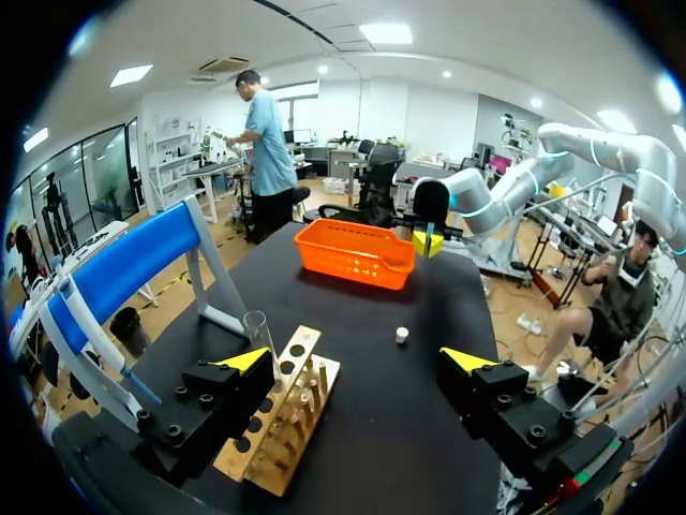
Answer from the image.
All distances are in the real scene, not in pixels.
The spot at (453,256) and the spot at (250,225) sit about 231.3 cm from each other.
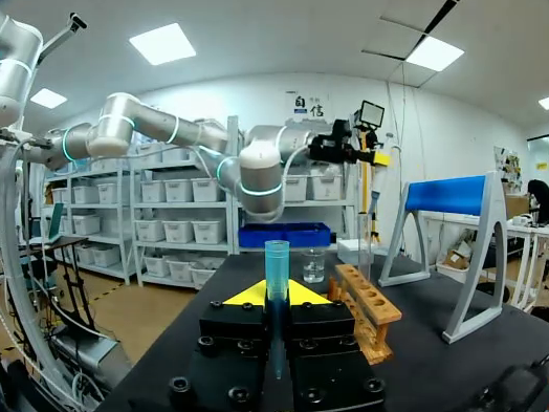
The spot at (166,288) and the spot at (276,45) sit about 293.3 cm from each other.
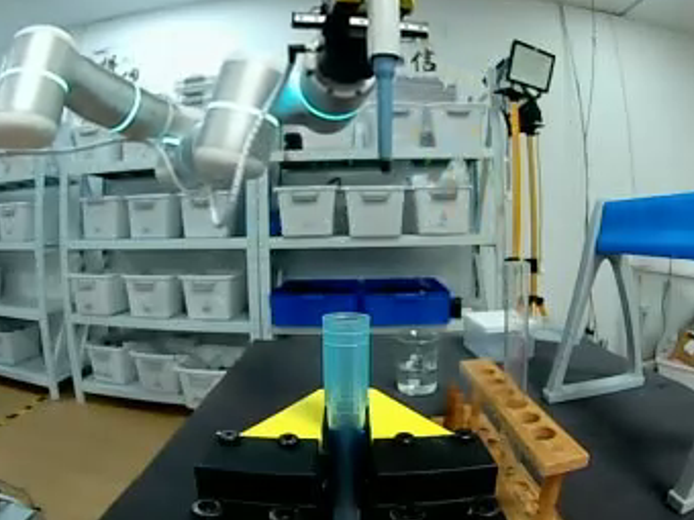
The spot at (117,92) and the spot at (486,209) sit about 213.9 cm from each other.
